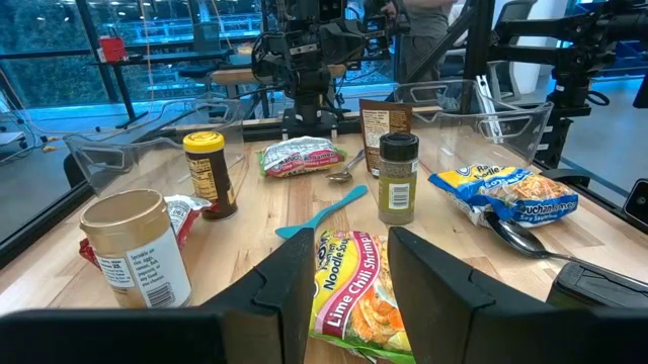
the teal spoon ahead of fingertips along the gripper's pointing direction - 24 cm
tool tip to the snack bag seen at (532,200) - 33 cm
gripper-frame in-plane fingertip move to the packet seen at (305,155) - left: 5 cm and down: 8 cm
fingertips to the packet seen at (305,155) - 44 cm
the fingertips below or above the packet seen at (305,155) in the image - below
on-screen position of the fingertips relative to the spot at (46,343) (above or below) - above
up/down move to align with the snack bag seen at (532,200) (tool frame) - down: 8 cm
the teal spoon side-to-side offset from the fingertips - left: 6 cm
